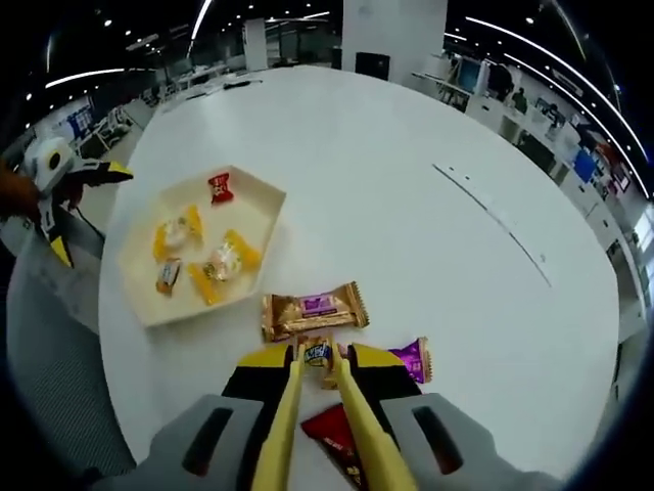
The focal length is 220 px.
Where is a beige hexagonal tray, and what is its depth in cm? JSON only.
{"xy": [250, 214], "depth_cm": 24.2}
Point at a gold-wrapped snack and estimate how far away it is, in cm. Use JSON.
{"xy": [289, 316], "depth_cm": 15.9}
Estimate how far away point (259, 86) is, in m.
0.74
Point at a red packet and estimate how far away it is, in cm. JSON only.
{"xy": [221, 193], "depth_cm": 25.1}
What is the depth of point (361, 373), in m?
0.07
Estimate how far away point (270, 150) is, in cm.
34.5
